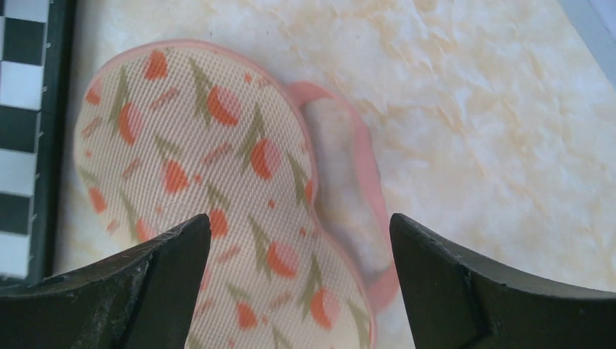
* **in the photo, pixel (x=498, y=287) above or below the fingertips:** Below.
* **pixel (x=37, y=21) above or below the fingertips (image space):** Above.
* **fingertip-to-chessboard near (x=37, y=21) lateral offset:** 21.5 centimeters to the left.
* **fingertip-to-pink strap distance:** 14.8 centimeters.
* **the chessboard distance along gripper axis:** 17.9 centimeters.
